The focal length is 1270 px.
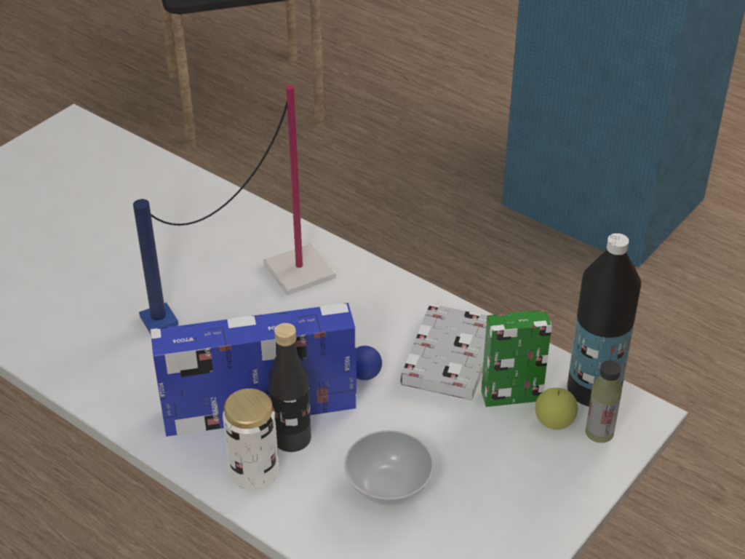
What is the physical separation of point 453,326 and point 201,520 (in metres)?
0.84

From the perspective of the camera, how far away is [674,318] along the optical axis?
3.13 m

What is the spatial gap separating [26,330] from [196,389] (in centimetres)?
40.7

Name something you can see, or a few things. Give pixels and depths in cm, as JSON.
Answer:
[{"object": "ball", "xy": [367, 362], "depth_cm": 204.1}, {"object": "book", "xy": [447, 353], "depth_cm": 208.9}]

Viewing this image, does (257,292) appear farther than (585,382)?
Yes

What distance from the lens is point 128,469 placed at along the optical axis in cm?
277.3

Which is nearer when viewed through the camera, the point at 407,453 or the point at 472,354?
the point at 407,453

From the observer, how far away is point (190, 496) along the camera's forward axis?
1910mm

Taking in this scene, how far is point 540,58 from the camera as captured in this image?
3106 millimetres

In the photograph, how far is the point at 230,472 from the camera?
190.4 cm

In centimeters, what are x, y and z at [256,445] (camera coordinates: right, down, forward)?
(-16.7, 23.9, 183.8)

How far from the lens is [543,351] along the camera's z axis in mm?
1967

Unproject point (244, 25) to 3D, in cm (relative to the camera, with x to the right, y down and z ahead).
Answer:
(-42.0, -83.7, 419.0)

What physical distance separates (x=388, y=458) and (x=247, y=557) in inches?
30.43

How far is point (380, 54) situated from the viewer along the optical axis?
159.55 inches

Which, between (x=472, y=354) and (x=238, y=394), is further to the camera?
(x=472, y=354)

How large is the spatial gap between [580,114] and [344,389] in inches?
54.28

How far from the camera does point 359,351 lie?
205.1 cm
